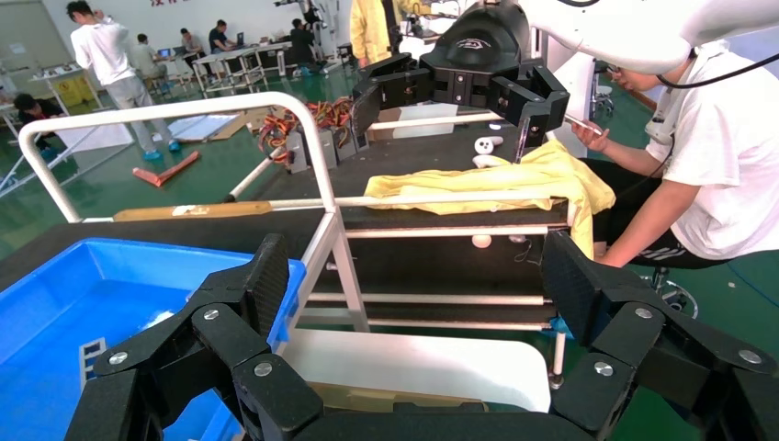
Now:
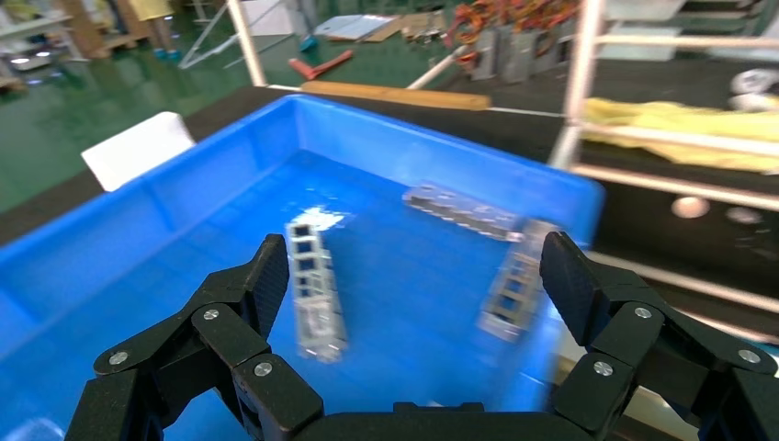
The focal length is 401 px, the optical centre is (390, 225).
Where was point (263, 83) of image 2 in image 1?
[75, 218]
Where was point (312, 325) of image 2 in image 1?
hidden
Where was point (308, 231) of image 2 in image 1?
[99, 347]
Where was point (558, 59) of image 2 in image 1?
[358, 145]
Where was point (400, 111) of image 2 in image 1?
[199, 226]
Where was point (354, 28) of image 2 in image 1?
[198, 130]
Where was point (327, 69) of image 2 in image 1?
[174, 173]
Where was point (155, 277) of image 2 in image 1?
out of view
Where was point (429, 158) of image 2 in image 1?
[200, 268]
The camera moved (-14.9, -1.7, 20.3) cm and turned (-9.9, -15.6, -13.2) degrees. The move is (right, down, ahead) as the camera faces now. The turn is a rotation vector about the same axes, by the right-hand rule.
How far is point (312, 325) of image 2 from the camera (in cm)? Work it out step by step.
Same point in image 1: hidden, so can't triangulate
Estimated depth ≈ 30.4 cm
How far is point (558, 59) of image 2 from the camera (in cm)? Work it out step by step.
Same point in image 1: (358, 145)
Lens distortion: small
Without the rotation = (358, 145) rotated by (9.9, 15.6, 13.2) degrees = (498, 75)
Shift in x = 498 − 558 = -60 px
Pixels from centre = 498 − 390 = 108 px
Depth = (focal length × move right − pixels from centre × move ahead) ÷ shift = (401 × (-14.9) − 108 × 20.3) ÷ (-60) = (-5974.9 − 2192.4) ÷ (-60) = -8167.3 ÷ (-60) = 136.1 cm
